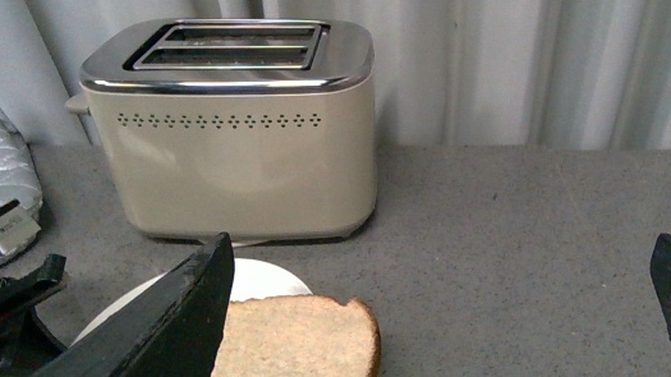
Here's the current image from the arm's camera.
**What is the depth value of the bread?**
approx. 32.0 centimetres

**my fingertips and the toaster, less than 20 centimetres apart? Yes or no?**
no

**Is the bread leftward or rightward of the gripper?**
left

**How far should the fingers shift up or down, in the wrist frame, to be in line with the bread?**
down 21.7 centimetres

